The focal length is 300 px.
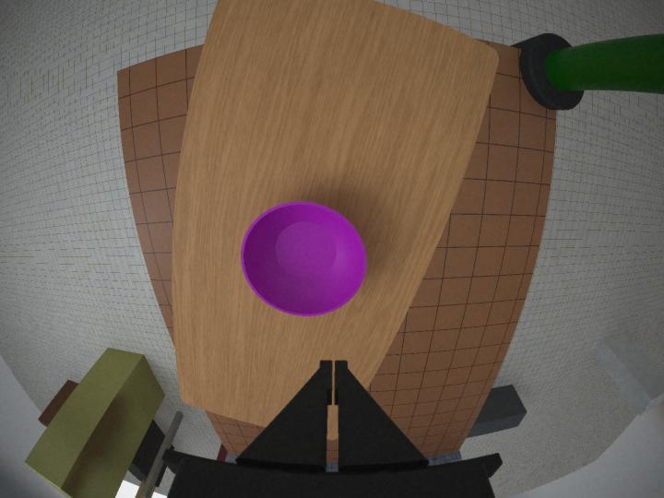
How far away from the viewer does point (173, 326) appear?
0.373 meters

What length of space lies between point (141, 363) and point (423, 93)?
198.4cm

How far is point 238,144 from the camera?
0.906 ft

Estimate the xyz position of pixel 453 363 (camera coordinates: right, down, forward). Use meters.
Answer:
(0.179, 0.169, 0.387)

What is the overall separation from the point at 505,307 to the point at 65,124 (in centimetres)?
187.1

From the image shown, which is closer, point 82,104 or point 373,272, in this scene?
point 373,272

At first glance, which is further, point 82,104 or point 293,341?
point 82,104

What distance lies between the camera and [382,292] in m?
0.340

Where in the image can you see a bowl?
(303, 258)

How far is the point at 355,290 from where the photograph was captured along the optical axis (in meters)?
0.298

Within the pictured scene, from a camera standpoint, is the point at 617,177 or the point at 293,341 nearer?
the point at 293,341

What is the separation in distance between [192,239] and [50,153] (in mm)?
1639

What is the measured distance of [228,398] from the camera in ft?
1.416

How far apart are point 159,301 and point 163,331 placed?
1.356 m

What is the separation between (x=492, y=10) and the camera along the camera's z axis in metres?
0.789

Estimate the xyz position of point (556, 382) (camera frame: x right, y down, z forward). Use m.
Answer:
(1.680, 0.997, 1.600)

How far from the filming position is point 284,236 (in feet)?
1.019

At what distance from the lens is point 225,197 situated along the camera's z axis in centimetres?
29.9
